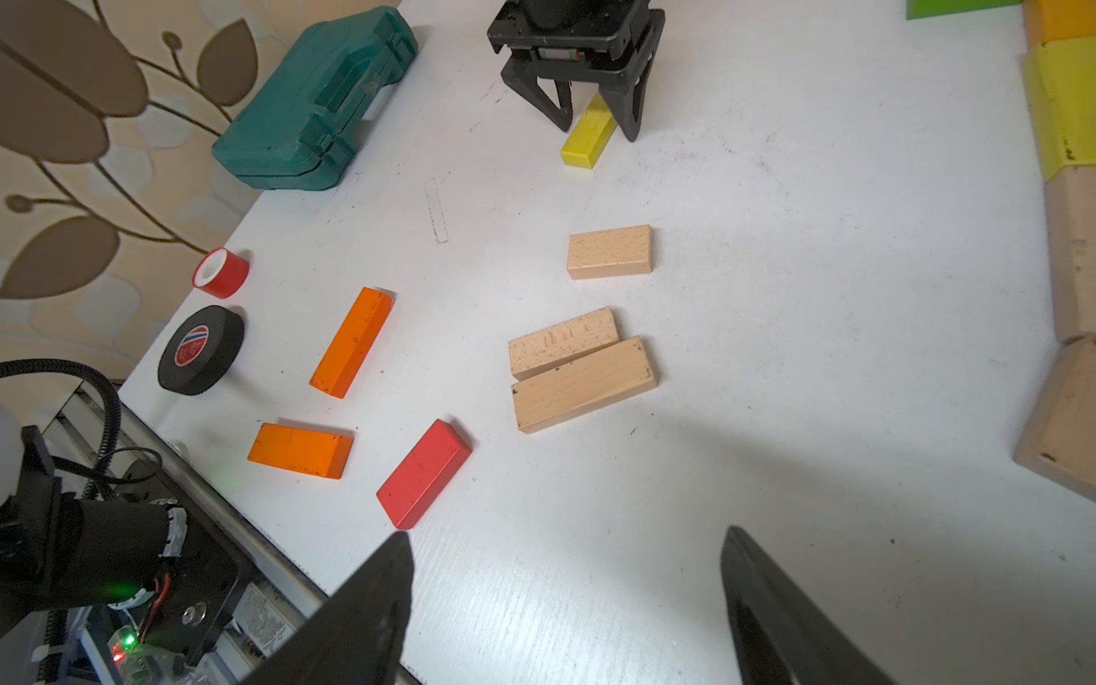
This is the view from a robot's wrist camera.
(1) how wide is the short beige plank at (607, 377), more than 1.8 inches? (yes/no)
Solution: No
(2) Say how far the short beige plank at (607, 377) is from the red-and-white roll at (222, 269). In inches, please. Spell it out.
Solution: Eighteen inches
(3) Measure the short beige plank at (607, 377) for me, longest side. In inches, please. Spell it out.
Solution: Four inches
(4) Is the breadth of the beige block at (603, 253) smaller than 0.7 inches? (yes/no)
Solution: No
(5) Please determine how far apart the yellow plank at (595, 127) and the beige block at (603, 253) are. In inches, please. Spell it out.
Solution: Five inches
